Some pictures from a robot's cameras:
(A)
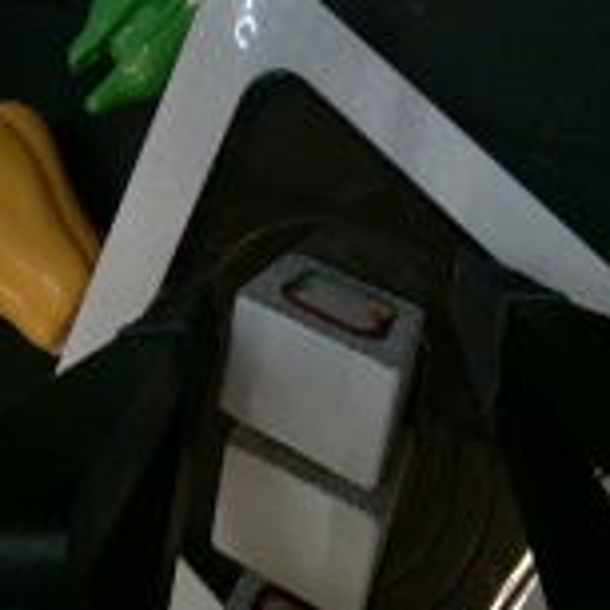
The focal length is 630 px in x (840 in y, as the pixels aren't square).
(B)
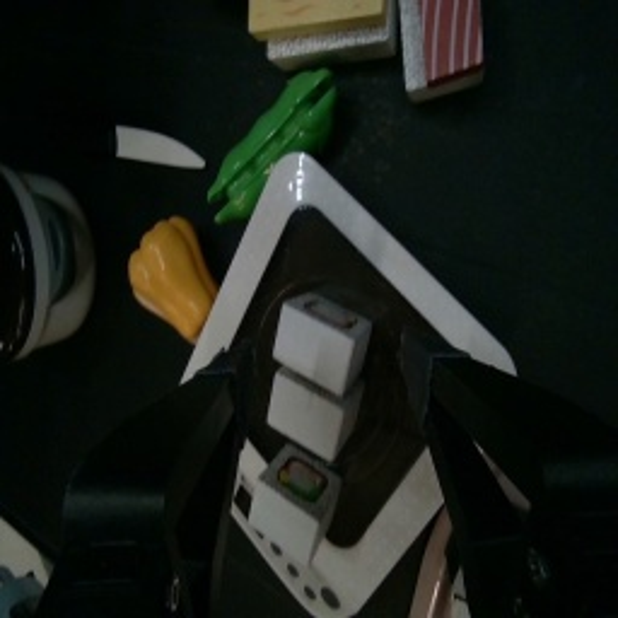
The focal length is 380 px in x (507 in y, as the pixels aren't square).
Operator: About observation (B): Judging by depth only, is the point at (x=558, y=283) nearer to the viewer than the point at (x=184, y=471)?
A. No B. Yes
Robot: A.
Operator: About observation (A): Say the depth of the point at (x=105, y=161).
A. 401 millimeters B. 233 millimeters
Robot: B.
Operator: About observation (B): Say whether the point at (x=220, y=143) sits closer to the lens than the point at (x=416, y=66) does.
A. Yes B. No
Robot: B.
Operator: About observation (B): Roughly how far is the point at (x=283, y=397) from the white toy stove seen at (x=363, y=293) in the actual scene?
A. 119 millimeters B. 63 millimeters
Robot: B.
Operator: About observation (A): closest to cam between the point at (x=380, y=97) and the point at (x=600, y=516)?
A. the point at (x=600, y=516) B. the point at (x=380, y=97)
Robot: A.
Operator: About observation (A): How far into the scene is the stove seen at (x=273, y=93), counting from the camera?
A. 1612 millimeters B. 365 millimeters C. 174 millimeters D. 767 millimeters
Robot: C.
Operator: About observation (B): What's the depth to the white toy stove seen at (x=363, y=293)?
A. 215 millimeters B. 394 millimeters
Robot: A.
